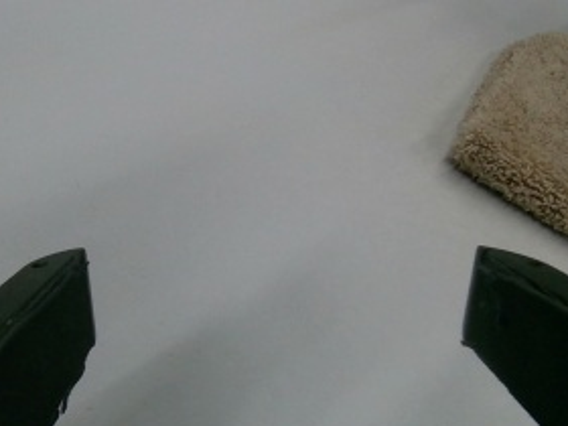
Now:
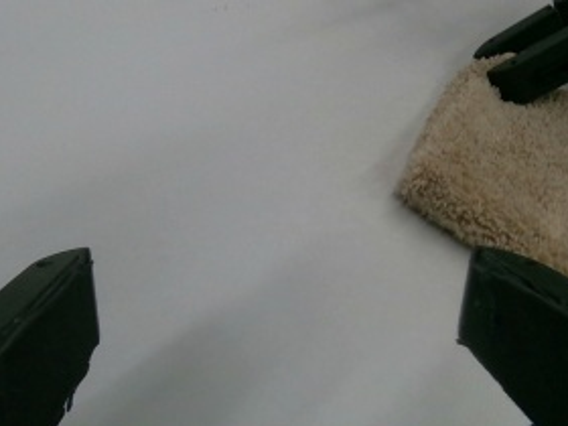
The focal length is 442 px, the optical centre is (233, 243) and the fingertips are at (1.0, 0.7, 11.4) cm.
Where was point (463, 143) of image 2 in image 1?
[512, 112]
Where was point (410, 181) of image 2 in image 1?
[462, 147]
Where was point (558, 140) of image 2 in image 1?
out of view
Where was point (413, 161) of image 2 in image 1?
[464, 129]
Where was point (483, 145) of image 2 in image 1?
[532, 114]
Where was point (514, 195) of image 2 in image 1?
[561, 159]
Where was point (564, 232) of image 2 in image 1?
out of view
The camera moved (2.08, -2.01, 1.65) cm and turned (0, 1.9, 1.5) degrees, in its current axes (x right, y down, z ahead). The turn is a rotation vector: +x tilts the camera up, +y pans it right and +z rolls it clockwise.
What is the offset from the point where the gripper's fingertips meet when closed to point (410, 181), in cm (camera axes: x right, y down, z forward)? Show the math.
Match in image 1: (462, 147)
Lens distortion: small
Without the rotation = (462, 147) rotated by (0, -1.9, -1.5) degrees = (441, 143)
Disparity in y = 143 - 181 = -38 px
Pixels from centre = 143 - 243 = -100 px
Depth = (focal length * move down - pixels from centre * move ahead) / disparity = (442 * (-2.01) - (-100) * 1.65) / (-38) = (-888.42 - (-165)) / (-38) = -723.42 / (-38) = 19.0 cm
Right of the camera = (x - centre x) * depth / focal length = (410 - 233) * 19.0 / 442 = 7.6 cm
Down from the camera = (y - centre y) * depth / focal length = (181 - 243) * 19.0 / 442 = -2.7 cm
Offset = (right, down, depth) - fingertips = (7.6, -2.7, 19.0) - (1.0, 0.7, 11.4) = (6.6, -3.4, 7.6) cm
Between the fingers? no
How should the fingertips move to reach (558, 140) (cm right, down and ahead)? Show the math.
Match in image 1: out of view, so can't triangulate
Estimated depth ~ 21.3 cm
Right of the camera ~ 15.9 cm
Down from the camera ~ -5.0 cm
Offset = (right, down, depth) - fingertips = (15.9, -5.0, 21.3) - (1.0, 0.7, 11.4) = (14.9, -5.7, 9.9) cm
Between the fingers? no
